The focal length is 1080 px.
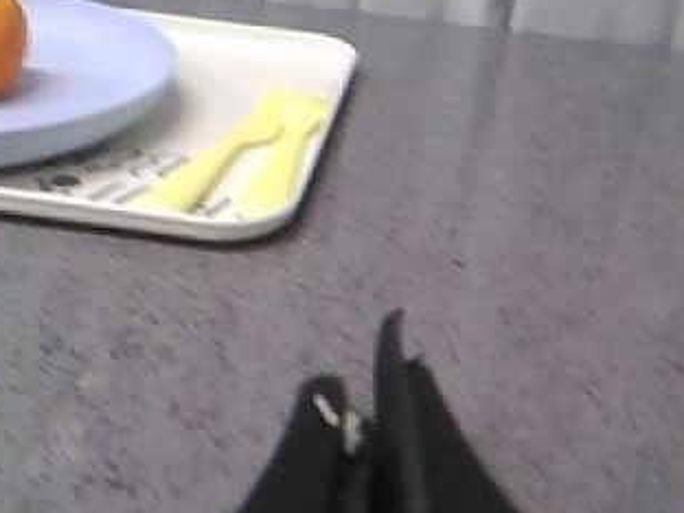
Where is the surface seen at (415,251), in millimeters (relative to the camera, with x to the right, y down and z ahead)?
(31, -2, 460)

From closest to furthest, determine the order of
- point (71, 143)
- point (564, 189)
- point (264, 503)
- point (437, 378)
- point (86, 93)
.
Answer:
point (264, 503), point (437, 378), point (71, 143), point (564, 189), point (86, 93)

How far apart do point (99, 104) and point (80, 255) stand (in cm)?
14.8

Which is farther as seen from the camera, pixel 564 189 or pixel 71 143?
pixel 564 189

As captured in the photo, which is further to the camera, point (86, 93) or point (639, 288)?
point (86, 93)

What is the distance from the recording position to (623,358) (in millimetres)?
403

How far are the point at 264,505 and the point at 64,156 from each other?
43.8 centimetres

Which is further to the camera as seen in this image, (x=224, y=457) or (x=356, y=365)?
(x=356, y=365)

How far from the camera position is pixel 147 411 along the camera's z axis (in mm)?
350

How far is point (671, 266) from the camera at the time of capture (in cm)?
46.9

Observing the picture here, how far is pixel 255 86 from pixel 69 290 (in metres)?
0.231

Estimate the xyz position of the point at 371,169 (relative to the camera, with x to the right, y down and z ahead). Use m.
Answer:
(0.015, -0.042, 0.526)

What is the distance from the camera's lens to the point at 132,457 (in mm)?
332

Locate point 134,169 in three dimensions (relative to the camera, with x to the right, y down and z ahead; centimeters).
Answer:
(-9.6, -4.0, 49.7)

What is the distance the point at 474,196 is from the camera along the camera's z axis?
1.680 feet

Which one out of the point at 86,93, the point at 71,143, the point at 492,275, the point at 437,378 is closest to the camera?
the point at 437,378

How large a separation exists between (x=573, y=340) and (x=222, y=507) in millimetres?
158

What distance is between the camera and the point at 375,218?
483mm

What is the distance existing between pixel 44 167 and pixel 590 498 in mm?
285

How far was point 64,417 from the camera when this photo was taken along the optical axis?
34.5 cm

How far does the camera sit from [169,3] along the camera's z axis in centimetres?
74.4

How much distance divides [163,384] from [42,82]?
0.276 metres

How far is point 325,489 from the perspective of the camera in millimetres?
90
